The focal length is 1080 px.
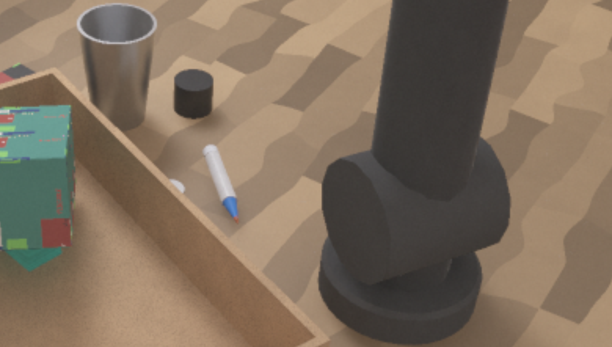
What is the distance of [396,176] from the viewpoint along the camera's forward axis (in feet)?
2.59

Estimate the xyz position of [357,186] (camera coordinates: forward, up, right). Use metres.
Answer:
(0.804, -0.009, 0.037)

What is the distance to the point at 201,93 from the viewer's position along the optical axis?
1.05m

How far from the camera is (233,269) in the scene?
813 mm

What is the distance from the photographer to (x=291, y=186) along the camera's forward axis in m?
1.00

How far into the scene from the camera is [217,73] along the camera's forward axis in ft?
3.72

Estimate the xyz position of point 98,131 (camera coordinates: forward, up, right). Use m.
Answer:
(0.932, 0.037, -0.180)

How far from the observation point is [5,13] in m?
1.19

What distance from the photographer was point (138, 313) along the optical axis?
846 millimetres

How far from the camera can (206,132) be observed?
1.05m

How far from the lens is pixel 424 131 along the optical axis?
760mm
